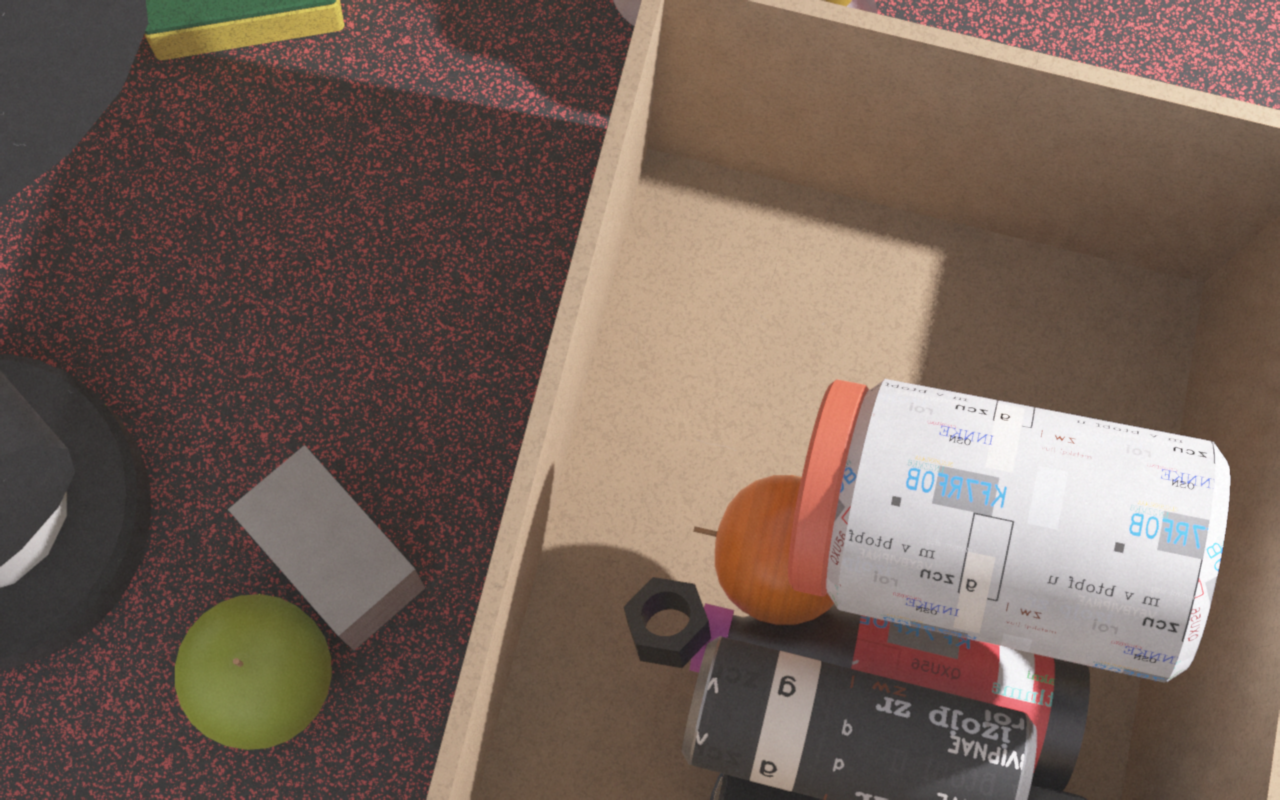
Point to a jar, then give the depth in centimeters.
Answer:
(1011, 525), 58.4 centimeters

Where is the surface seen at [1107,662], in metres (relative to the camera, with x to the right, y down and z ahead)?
(0.168, 0.094, 0.600)

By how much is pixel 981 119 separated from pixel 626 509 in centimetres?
24.1

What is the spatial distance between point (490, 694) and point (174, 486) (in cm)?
21.0

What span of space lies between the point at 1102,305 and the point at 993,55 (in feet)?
0.648

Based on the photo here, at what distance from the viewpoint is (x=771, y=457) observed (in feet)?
2.621

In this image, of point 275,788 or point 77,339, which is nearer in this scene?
point 275,788

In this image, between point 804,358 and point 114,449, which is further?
point 804,358

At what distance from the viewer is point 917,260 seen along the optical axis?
82.8cm

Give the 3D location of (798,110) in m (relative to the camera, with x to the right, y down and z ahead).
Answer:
(0.072, -0.131, 0.758)

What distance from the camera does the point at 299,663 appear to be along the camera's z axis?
2.342 ft

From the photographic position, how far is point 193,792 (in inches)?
29.54

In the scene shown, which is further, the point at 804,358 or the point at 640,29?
the point at 804,358

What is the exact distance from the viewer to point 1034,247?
833 mm

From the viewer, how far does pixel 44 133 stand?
447 mm

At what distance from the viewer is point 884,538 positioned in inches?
23.40

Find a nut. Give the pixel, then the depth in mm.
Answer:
(667, 599), 717 mm

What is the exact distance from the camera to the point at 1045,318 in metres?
0.823

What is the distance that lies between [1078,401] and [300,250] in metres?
0.386
